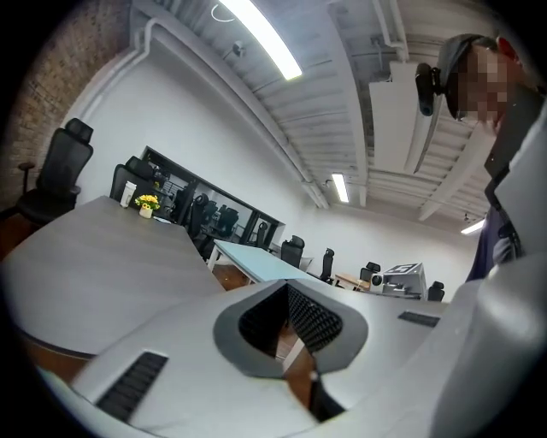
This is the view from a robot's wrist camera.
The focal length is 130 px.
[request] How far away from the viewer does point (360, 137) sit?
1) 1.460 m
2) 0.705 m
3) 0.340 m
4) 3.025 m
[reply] 1
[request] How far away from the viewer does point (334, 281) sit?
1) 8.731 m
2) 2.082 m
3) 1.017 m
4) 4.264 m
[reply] 2
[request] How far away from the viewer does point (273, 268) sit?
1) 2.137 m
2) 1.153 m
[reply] 2
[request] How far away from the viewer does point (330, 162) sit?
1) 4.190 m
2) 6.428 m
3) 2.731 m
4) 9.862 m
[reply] 3
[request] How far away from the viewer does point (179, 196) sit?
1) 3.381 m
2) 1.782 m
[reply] 2
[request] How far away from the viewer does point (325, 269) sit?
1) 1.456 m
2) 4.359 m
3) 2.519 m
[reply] 3
